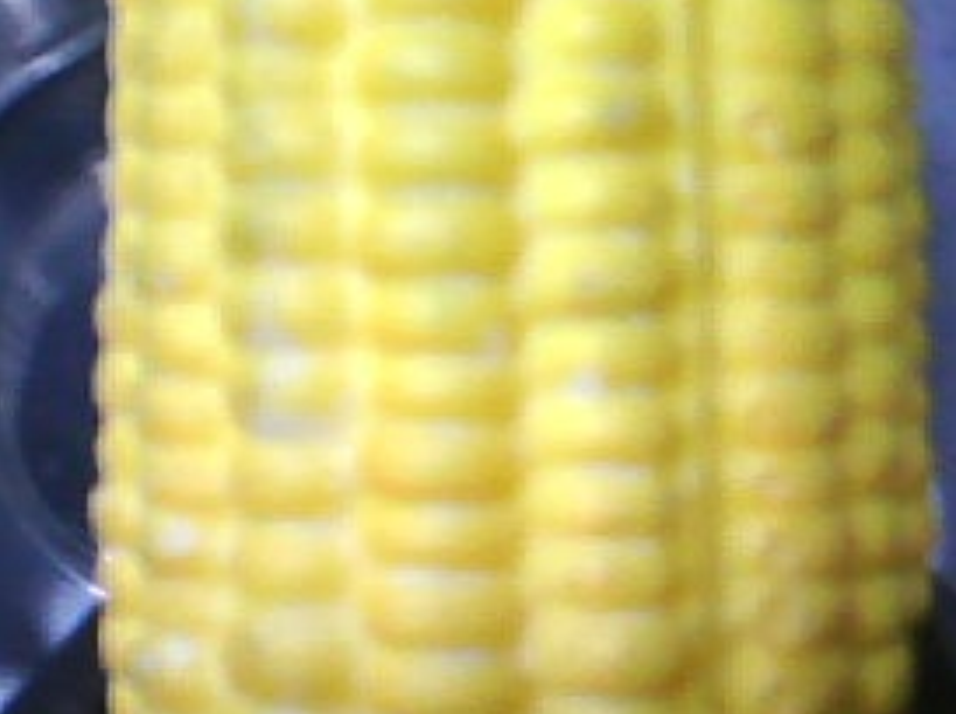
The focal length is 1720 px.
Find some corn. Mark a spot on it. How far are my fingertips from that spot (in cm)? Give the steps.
Where the fingertips would meet: pixel (530, 709), depth ≈ 11.7 cm
Corn: pixel (516, 502), depth ≈ 7.7 cm
Ahead = object depth − fingertip depth = 7.7 − 11.7 = -4.0 cm
Right of the fingertips ≈ -0.2 cm
Down from the fingertips ≈ -2.0 cm
Total distance = √(ahead² + right² + down²) = √((-4.0)² + (-0.2)² + (-2.0)²) = 4.5 cm
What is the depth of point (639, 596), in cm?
7.7
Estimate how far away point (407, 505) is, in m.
0.077
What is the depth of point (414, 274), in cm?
7.8
